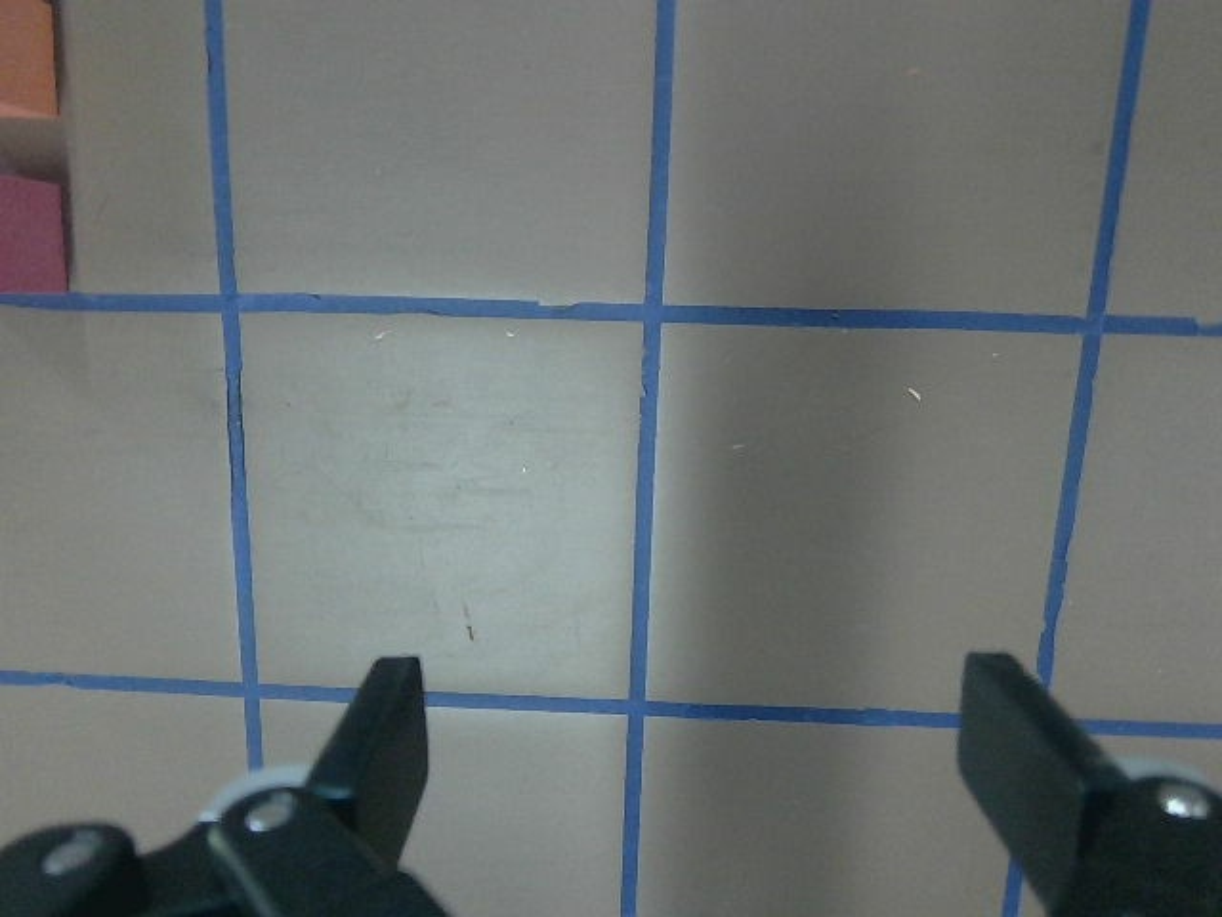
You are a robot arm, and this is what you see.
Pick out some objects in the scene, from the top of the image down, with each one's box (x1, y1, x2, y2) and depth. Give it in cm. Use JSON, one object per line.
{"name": "orange block", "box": [0, 0, 57, 118], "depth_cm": 46.2}
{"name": "dark red block", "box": [0, 176, 67, 292], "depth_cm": 47.6}

